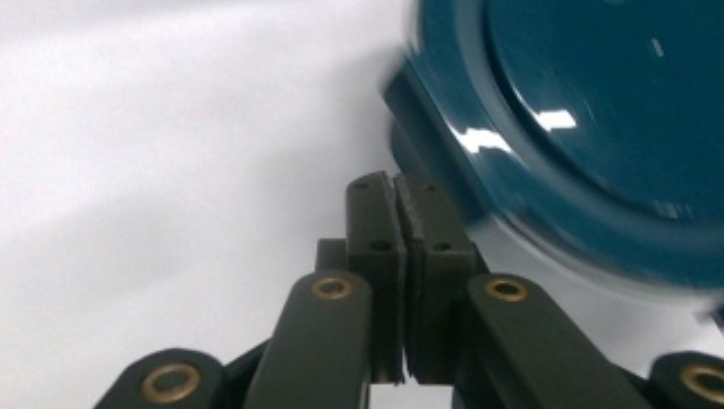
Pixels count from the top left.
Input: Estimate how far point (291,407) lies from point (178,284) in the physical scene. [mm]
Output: 118 mm
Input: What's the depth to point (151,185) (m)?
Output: 0.170 m
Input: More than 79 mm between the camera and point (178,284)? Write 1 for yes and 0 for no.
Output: 1
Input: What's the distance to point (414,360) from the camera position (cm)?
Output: 8.5 cm
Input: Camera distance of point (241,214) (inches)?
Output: 6.8 in
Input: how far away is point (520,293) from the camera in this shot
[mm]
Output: 77 mm
